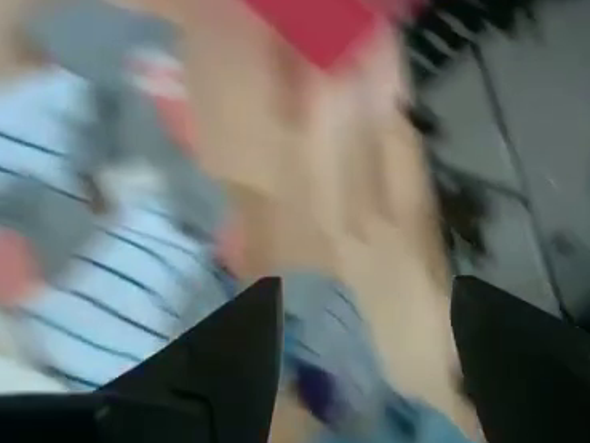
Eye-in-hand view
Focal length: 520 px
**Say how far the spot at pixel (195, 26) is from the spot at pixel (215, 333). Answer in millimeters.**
444mm

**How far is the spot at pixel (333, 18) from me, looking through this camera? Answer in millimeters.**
489mm

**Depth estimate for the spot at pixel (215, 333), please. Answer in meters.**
0.08m

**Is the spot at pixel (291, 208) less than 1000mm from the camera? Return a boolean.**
true

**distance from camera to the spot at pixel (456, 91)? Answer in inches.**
90in

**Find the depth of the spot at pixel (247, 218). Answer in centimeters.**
40cm

